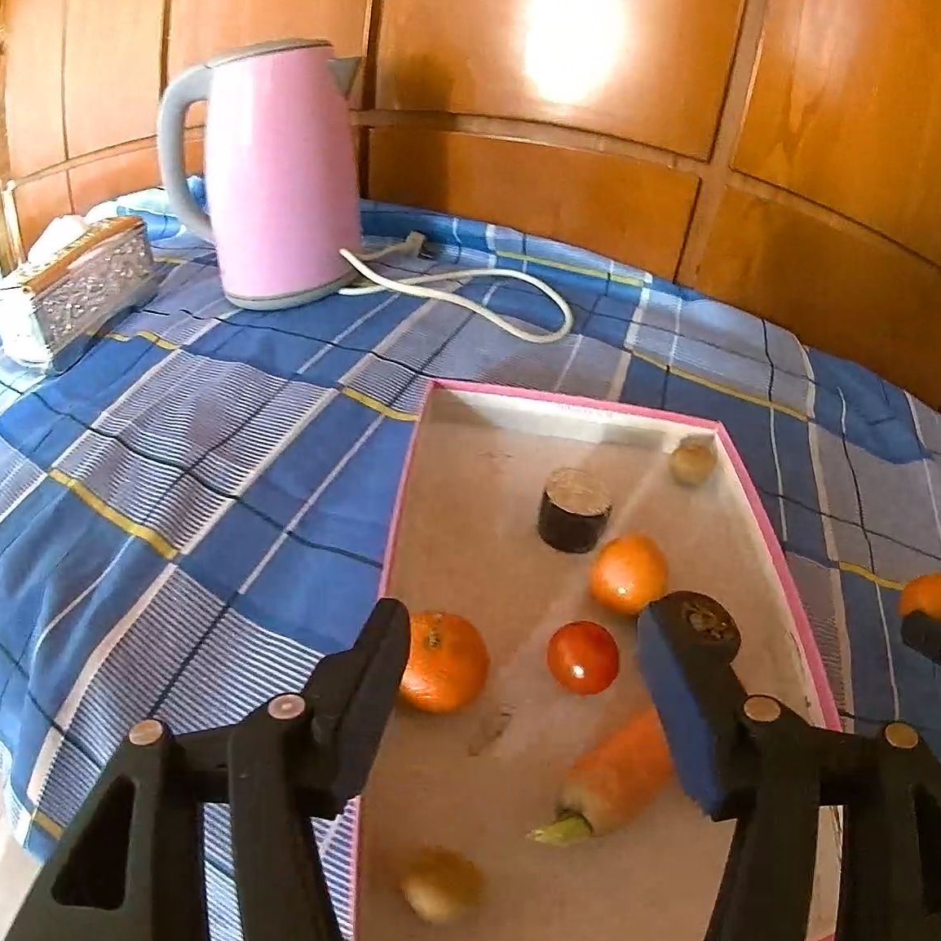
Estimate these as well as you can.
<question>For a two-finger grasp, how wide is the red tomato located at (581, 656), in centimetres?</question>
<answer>Approx. 2.9 centimetres.</answer>
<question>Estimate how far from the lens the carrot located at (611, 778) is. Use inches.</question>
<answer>Approx. 5.6 inches.</answer>
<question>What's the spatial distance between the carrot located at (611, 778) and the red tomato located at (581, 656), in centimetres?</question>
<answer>Approx. 5.1 centimetres.</answer>
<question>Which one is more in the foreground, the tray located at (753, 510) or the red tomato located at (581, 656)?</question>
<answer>The red tomato.</answer>
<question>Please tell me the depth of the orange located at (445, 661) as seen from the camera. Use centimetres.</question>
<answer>Approx. 16.0 centimetres.</answer>
